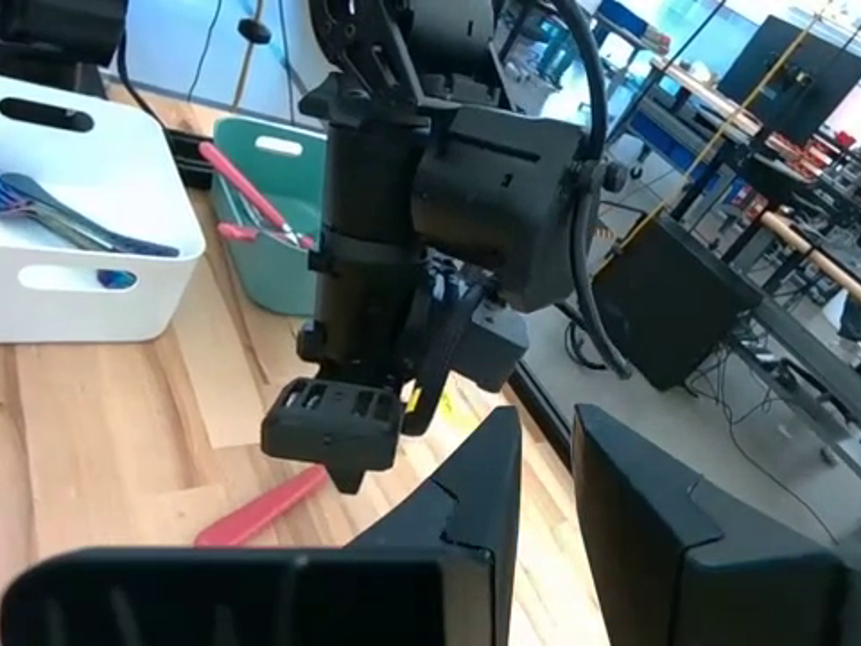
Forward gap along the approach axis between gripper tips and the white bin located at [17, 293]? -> ~215 millimeters.
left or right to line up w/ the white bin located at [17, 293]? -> Left.
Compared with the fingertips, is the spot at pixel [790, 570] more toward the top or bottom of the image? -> Bottom.
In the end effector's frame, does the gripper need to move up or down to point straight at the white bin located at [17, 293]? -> Down.
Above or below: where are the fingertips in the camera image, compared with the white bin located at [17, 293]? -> Below.
